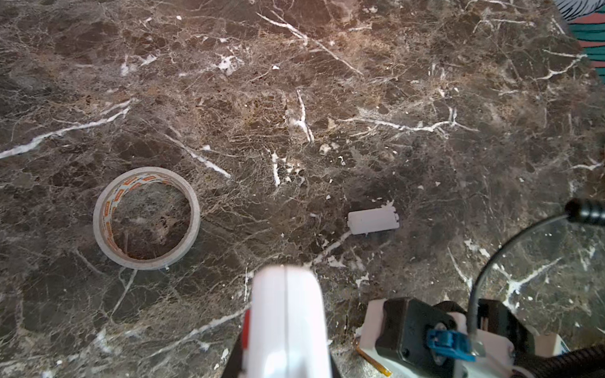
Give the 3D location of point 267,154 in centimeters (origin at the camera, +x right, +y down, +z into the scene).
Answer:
(-4.3, -3.8, 32.0)

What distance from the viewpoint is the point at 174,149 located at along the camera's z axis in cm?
28.8

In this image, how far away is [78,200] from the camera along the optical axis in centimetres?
24.6

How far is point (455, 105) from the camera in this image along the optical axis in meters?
0.44

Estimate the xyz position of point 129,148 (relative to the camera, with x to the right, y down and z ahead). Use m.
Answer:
(-0.184, -0.041, 0.274)

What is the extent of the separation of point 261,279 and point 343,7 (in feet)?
1.54

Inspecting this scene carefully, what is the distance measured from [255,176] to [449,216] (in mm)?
258

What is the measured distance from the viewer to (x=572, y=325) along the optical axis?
382mm

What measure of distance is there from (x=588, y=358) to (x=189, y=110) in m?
0.37

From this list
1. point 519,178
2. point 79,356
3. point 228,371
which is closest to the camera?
point 228,371

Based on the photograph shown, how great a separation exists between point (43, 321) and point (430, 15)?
64.2 centimetres

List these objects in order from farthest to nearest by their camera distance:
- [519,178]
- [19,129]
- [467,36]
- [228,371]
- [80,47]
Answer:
[467,36], [519,178], [80,47], [19,129], [228,371]

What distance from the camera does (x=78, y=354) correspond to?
0.21 m

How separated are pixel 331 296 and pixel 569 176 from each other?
17.32 inches

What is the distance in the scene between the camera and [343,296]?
0.30 m

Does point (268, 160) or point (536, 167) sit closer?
point (268, 160)

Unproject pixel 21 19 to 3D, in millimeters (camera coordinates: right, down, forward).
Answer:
(-314, -178, 275)

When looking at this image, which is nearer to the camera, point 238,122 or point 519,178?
point 238,122

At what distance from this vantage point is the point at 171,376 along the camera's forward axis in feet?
0.76

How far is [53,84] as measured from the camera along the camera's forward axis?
0.878 ft

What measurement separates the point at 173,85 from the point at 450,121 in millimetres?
390

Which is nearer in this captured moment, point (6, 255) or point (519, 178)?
point (6, 255)

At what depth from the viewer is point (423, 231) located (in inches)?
14.00
